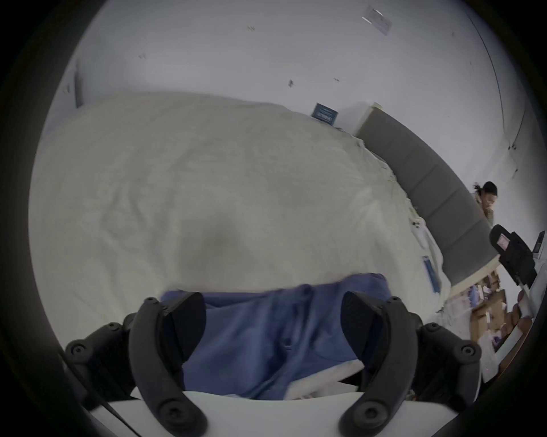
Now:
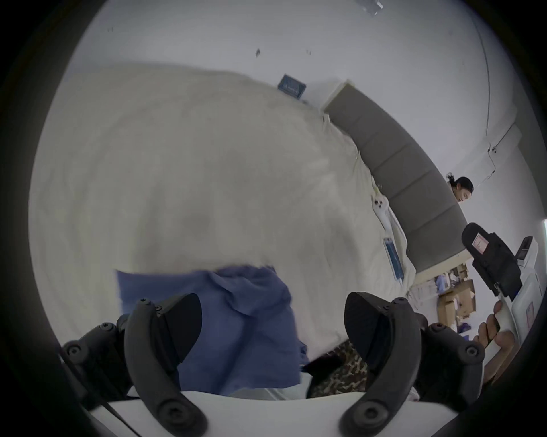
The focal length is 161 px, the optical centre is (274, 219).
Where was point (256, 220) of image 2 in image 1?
[326, 248]
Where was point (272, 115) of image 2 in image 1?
[318, 148]
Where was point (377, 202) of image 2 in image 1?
[414, 223]
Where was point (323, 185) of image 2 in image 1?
[370, 213]
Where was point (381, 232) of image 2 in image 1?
[419, 250]
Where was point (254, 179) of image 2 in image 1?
[320, 213]
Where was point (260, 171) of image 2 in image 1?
[322, 205]
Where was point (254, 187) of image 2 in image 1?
[320, 220]
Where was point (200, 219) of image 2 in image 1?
[285, 249]
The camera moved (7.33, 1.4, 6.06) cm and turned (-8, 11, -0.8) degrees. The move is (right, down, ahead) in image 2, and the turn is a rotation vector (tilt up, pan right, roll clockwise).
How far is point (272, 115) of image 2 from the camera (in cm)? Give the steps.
Same point in image 1: (318, 148)
Lens distortion: too large to triangulate
Depth by eye ≈ 49.8 cm
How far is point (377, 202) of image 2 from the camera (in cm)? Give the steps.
Same point in image 1: (414, 223)
Lens distortion: too large to triangulate
Depth by eye ≈ 52.2 cm
